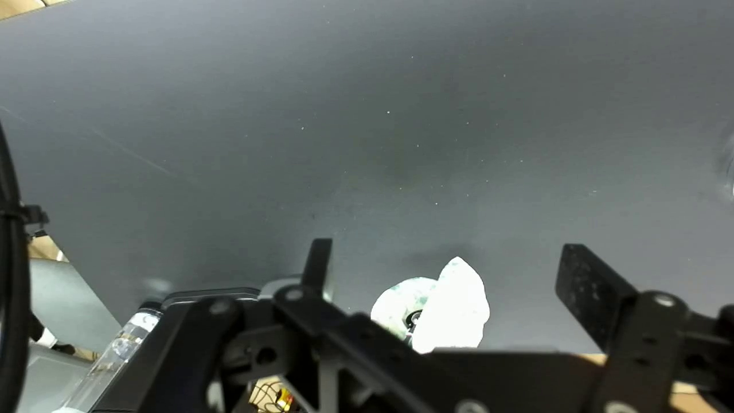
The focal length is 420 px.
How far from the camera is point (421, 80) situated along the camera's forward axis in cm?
51.2

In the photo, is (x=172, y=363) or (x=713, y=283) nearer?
(x=172, y=363)

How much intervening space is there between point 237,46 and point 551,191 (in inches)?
17.77

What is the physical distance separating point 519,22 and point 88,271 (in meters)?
0.875

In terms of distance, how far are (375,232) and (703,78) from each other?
0.446 m

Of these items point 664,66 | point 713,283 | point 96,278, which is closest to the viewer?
point 664,66

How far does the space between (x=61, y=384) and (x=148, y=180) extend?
2.369 feet

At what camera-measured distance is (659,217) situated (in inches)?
22.30

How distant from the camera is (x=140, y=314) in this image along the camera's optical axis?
33.63 inches

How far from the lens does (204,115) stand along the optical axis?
1.928ft

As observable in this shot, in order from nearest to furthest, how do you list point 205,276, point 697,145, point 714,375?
1. point 714,375
2. point 697,145
3. point 205,276

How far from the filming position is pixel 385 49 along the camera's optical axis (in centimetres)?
49.7

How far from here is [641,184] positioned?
21.41 inches

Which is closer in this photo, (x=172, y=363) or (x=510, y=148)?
(x=172, y=363)

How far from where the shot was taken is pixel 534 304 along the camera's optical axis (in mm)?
694

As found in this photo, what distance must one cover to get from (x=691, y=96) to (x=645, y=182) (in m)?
0.115

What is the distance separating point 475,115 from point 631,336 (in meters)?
0.462

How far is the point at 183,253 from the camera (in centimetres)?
76.1

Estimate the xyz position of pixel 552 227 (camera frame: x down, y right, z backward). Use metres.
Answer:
(0.027, 0.262, -0.603)

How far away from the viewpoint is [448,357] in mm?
95

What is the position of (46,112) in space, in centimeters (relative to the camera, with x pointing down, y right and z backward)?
(-14.4, -48.0, -62.7)

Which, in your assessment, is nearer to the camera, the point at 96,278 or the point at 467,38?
the point at 467,38

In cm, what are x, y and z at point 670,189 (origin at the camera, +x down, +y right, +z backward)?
(-2.5, 38.7, -54.2)
